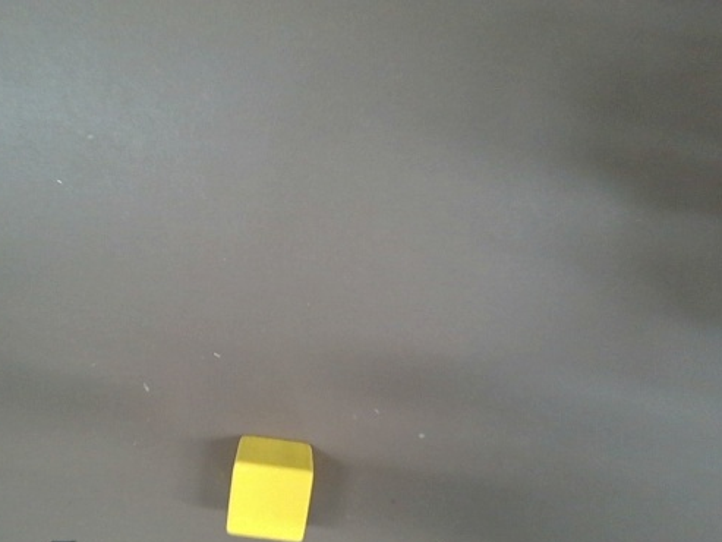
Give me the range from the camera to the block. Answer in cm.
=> 35.3 centimeters
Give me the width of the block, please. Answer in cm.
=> 5.1 centimeters
